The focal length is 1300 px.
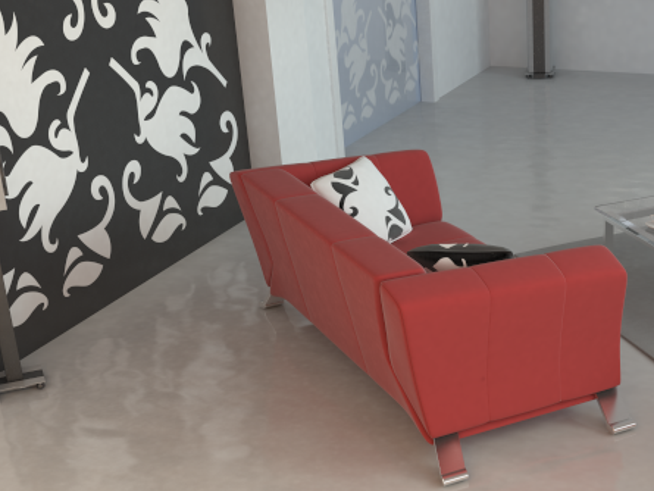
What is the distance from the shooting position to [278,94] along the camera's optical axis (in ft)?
23.7

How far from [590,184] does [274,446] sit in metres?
3.33

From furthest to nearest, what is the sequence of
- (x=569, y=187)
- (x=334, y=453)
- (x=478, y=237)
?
(x=569, y=187)
(x=478, y=237)
(x=334, y=453)

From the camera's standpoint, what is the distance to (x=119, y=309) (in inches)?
249

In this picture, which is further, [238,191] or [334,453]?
[238,191]

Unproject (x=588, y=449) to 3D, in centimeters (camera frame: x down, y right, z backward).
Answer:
(74, 96, -468)

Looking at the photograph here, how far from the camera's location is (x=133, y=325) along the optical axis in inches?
241

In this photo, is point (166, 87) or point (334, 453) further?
point (166, 87)

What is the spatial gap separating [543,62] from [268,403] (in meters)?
5.48

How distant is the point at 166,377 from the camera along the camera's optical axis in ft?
18.3

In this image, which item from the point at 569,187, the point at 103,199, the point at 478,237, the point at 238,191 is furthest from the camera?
the point at 569,187

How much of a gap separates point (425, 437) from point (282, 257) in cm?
126

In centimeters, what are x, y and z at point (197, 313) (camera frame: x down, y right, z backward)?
(32, -60, -619)

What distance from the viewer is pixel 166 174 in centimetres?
671

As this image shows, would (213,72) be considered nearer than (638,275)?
No

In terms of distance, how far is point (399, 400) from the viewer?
4.77 meters

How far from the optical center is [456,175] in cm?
788

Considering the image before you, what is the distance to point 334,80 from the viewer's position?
8.16m

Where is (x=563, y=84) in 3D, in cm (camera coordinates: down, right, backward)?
(-121, 178, -980)

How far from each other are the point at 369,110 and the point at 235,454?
4.39 meters

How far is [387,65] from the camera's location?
9.06 meters

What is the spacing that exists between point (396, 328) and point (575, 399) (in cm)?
85

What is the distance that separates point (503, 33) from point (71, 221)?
526 centimetres
